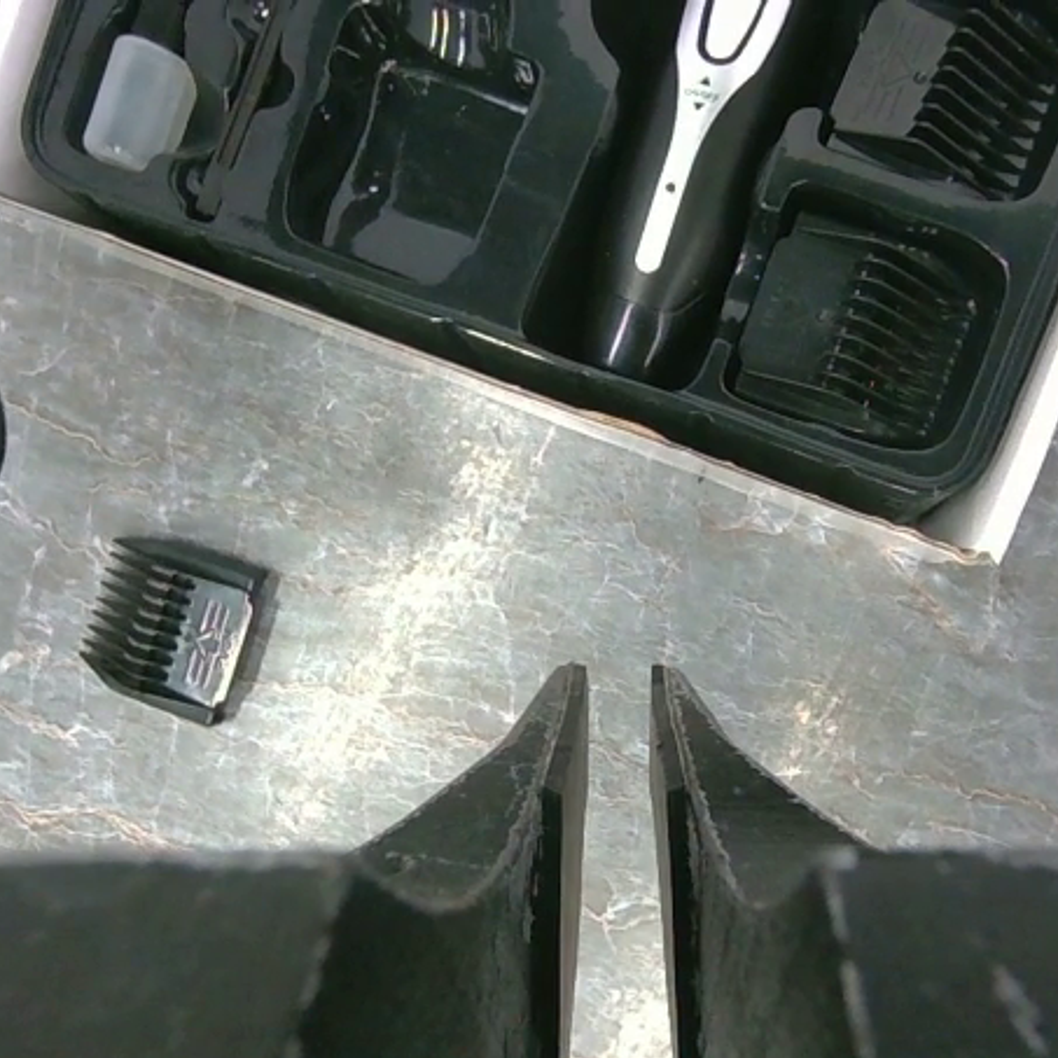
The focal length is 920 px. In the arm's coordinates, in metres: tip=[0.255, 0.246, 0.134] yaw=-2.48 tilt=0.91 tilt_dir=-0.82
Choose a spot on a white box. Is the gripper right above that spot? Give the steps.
White box: pixel (975, 524)
Spot straight below the gripper: (669, 651)
Gap right in the image ~ 0.072 m
Gap up in the image ~ 0.032 m
Image right, in the arm's axes = (cos(yaw), sin(yaw)) = (cos(-2.48), sin(-2.48)) = (-0.789, -0.614)
Image up, in the arm's axes = (-sin(yaw), cos(yaw)) = (0.614, -0.789)
Move = gap right * image right + gap up * image up = 0.072 * (-0.789, -0.614) + 0.032 * (0.614, -0.789) = (-0.037, -0.069) m
New position = tip + move = (0.255, 0.246) + (-0.037, -0.069) = (0.218, 0.177) m
Distance to move = sqrt((-0.037)**2 + (-0.069)**2) = 0.078 m
Lined up (within 0.02 m)? 0.078 >= 0.02, so no
